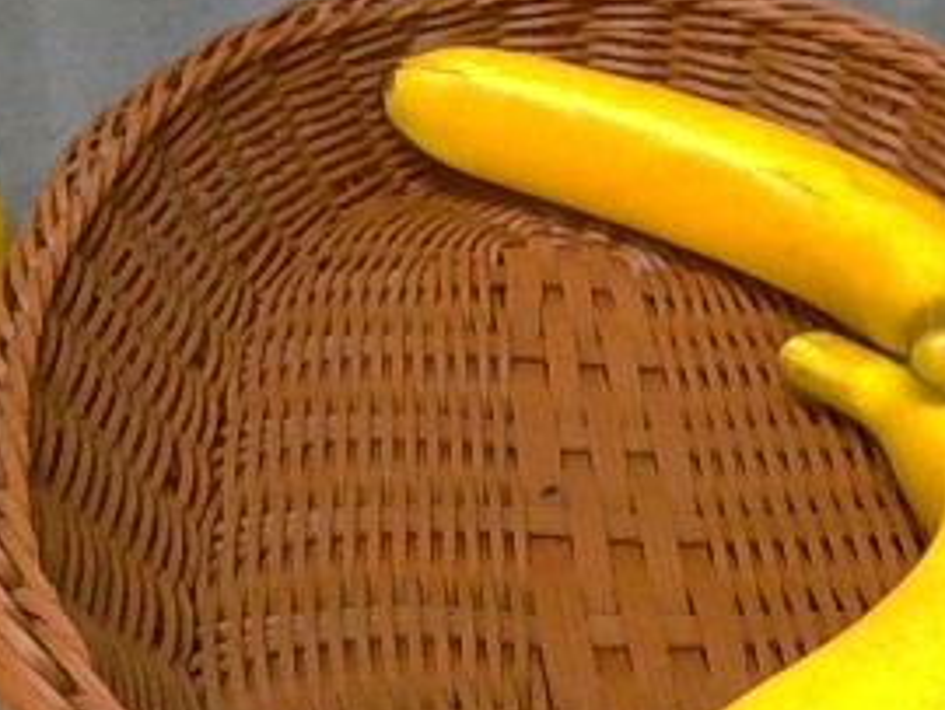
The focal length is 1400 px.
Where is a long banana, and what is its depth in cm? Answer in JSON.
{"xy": [768, 201], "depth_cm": 35.6}
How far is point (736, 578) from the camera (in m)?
0.29
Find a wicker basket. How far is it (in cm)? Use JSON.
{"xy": [386, 491], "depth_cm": 31.8}
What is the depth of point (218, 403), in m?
0.34
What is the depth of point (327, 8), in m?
0.41
